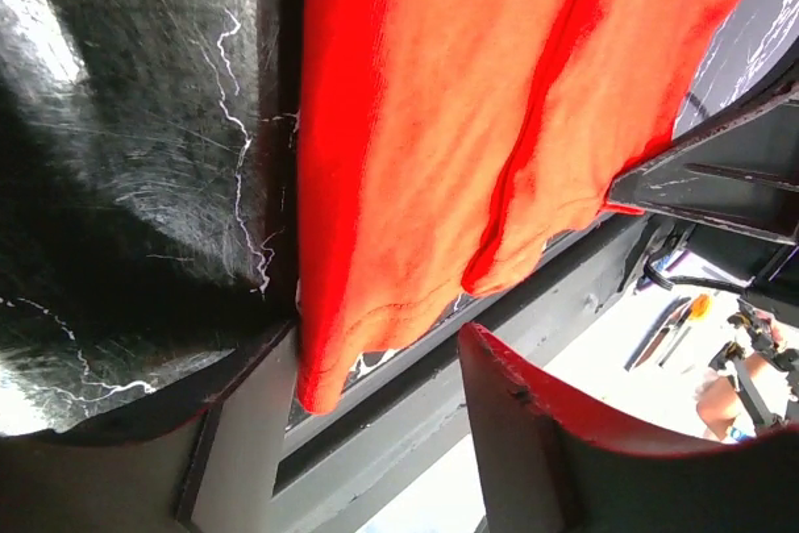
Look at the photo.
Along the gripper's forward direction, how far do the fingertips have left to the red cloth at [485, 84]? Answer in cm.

4.4 centimetres

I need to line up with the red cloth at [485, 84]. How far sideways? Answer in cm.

right by 3.0 centimetres

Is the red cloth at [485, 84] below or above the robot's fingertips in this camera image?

above

